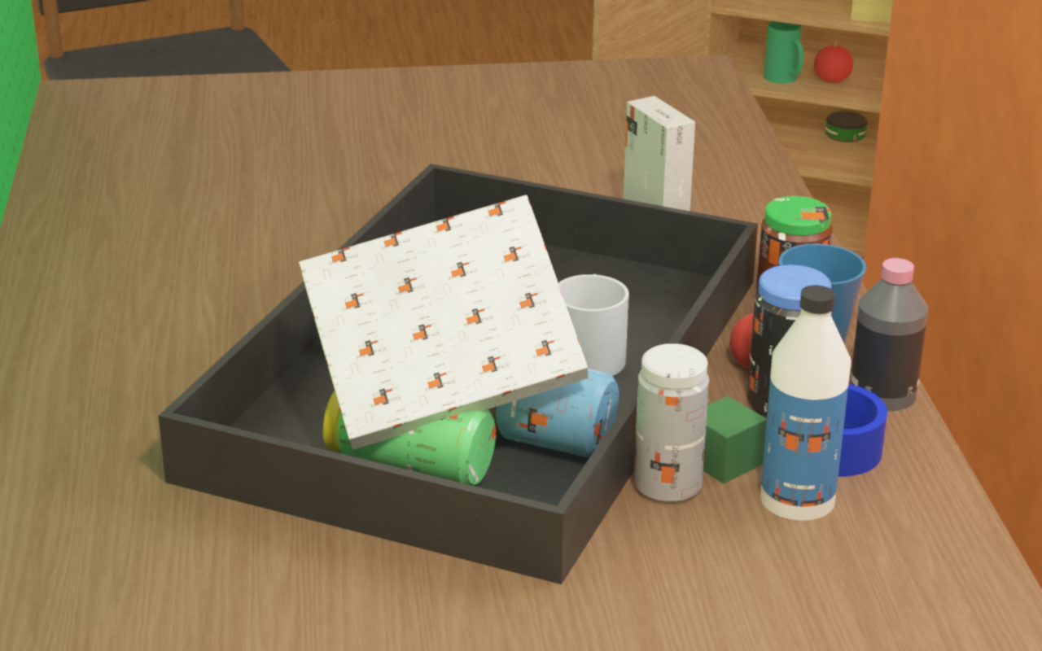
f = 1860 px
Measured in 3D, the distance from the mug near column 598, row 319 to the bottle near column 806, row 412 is 1.0 feet.
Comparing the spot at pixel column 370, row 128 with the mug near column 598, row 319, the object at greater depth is the spot at pixel column 370, row 128.
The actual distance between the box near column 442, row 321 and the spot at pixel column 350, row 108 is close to 2.8 feet.
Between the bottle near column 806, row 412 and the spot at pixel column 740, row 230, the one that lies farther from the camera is the spot at pixel column 740, row 230.
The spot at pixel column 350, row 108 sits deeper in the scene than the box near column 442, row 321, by 2.6 feet.
